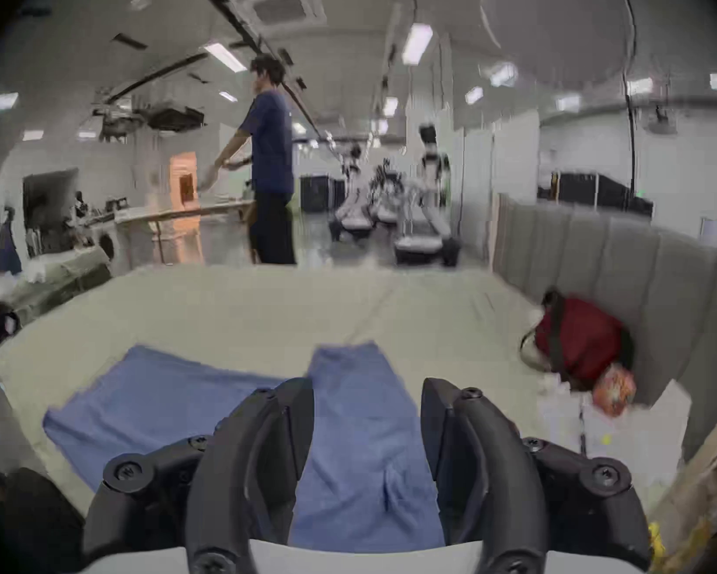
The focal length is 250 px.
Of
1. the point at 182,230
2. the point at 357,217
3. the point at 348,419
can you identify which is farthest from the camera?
the point at 182,230

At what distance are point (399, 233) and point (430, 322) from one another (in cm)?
433.1

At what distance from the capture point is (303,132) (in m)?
7.209

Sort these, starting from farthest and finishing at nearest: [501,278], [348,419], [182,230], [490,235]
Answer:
[182,230]
[490,235]
[501,278]
[348,419]

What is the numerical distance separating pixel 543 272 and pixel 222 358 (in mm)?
966

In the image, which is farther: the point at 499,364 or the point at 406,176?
the point at 406,176

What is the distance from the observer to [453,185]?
13.372 feet

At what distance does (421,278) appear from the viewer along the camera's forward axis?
1017 mm

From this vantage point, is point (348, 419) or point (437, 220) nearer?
point (348, 419)

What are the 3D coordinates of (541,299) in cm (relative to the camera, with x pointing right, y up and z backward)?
(62.1, -4.7, -69.7)

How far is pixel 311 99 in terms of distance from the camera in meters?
6.927

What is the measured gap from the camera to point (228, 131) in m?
5.807

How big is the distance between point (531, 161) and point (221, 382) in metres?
2.910

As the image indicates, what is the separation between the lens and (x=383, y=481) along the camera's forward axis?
25.8 centimetres

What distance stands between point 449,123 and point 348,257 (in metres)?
2.510

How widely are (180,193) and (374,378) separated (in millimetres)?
8668

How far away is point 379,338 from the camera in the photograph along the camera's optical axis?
1.945 feet

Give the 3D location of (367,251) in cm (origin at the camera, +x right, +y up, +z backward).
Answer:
(12.4, 49.8, -344.6)

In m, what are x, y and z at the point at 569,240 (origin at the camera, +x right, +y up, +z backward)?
(0.624, 0.131, -0.548)

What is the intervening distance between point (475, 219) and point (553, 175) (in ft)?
6.235

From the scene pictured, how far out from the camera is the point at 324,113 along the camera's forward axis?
23.423 feet

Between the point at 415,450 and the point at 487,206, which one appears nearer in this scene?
the point at 415,450

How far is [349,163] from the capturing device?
356.9 centimetres
